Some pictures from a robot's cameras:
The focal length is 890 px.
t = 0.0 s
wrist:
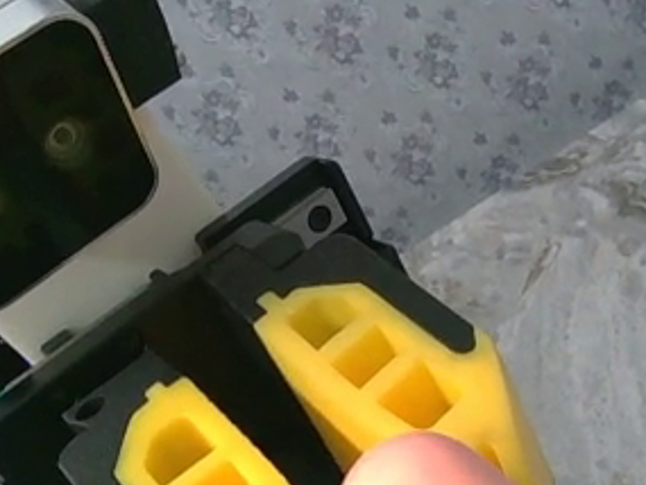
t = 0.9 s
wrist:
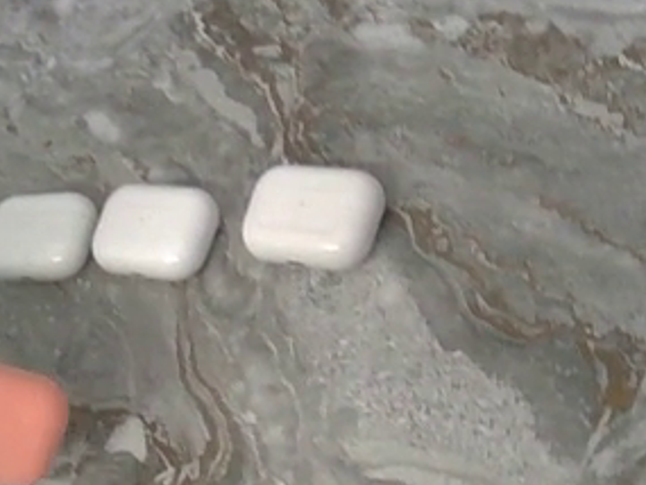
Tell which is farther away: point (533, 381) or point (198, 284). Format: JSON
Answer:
{"value": "point (198, 284)"}
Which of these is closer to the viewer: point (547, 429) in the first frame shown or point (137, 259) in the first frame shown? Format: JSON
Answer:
{"value": "point (137, 259) in the first frame shown"}
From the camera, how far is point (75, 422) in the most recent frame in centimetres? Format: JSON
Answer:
{"value_cm": 38.6}
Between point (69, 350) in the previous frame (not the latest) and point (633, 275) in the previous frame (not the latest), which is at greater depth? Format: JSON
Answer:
{"value": "point (633, 275) in the previous frame (not the latest)"}
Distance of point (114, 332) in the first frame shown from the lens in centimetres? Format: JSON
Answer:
{"value_cm": 16.3}
